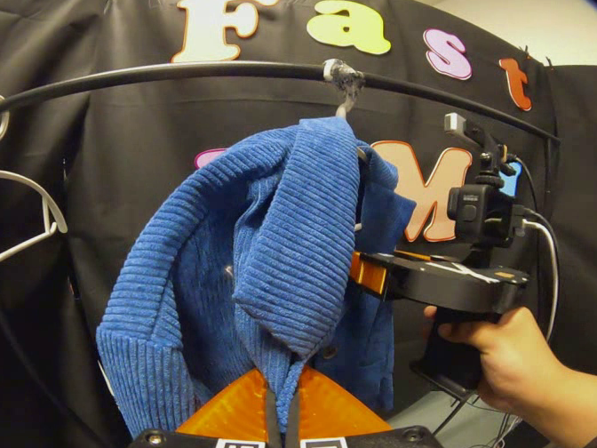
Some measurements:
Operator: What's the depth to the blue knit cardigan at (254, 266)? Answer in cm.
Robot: 10.9 cm
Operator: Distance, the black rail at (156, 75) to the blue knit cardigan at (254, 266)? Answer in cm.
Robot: 19.8 cm
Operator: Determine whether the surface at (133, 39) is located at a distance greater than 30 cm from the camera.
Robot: yes
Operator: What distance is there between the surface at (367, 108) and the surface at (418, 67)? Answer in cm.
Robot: 26.3 cm
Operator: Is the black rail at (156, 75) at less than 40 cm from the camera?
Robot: yes
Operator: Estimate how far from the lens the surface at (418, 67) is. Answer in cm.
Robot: 63.5 cm
